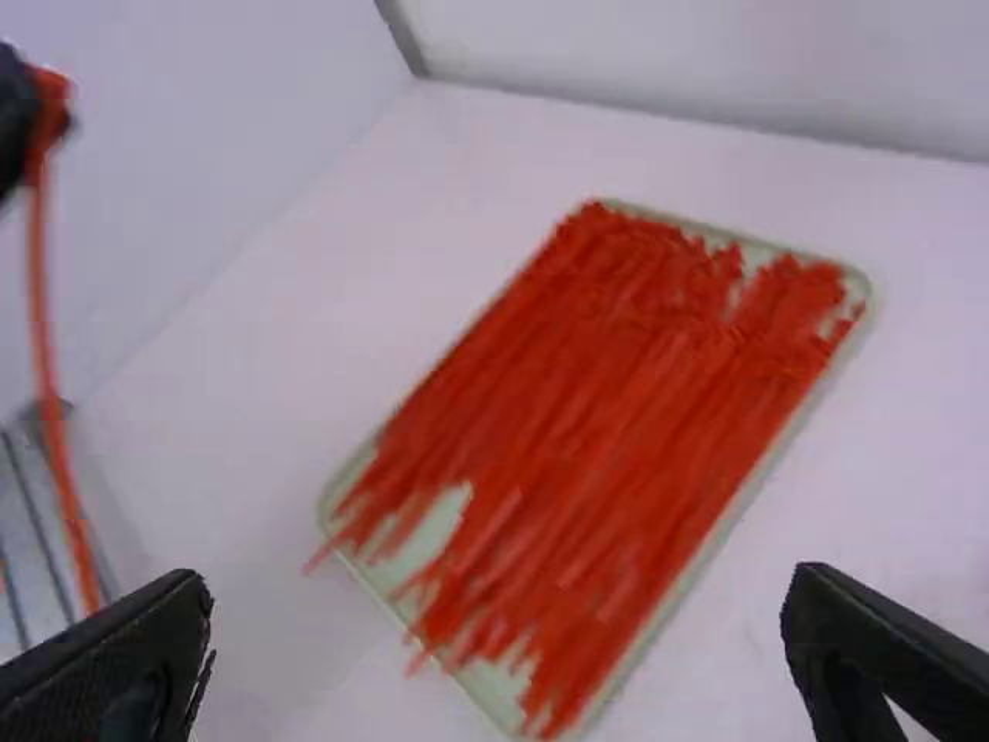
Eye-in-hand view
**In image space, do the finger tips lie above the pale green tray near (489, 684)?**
Yes

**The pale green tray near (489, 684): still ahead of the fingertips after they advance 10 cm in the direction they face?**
Yes

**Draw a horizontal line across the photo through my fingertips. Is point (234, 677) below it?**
Yes

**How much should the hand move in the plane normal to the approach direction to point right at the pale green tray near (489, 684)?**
Left: 0.6 cm and down: 24.9 cm

